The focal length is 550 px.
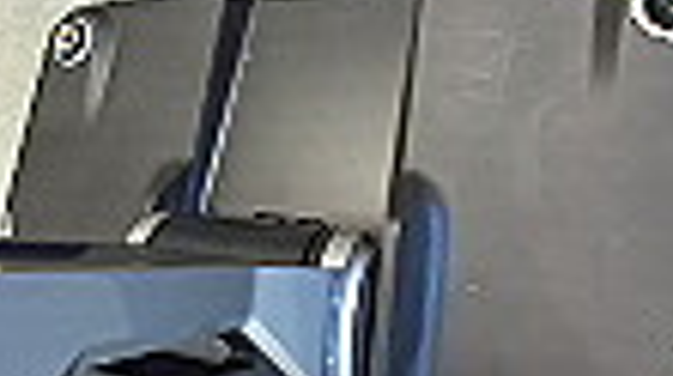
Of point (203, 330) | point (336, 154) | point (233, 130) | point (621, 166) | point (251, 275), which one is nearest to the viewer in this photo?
point (203, 330)

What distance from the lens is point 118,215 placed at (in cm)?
50.0

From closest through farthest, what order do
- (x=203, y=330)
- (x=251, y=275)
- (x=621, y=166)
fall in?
(x=203, y=330) → (x=251, y=275) → (x=621, y=166)

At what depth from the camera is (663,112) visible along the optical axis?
0.39 meters

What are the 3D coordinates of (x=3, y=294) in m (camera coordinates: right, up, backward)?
(-0.095, -0.030, -0.145)

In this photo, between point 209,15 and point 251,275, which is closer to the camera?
point 251,275

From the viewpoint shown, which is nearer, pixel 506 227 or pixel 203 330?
pixel 203 330

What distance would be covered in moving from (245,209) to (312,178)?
68mm

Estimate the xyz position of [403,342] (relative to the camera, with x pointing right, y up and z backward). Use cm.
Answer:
(4.4, -10.4, -37.2)

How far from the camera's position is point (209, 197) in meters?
0.51

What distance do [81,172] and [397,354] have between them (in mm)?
359

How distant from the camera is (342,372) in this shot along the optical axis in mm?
331

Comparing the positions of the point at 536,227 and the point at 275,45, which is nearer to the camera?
the point at 536,227

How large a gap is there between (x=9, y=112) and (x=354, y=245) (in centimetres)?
87.6

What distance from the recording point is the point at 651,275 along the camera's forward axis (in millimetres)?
372

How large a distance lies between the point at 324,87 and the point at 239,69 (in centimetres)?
9.5

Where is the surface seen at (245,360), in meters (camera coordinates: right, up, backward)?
(-0.051, -0.097, -0.299)

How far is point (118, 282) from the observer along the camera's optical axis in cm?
18.2

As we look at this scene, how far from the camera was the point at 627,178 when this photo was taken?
15.34 inches

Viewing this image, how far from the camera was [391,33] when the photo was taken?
511 mm

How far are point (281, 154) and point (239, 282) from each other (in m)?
0.26

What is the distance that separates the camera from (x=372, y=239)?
380 millimetres

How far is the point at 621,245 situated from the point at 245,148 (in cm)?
31.1
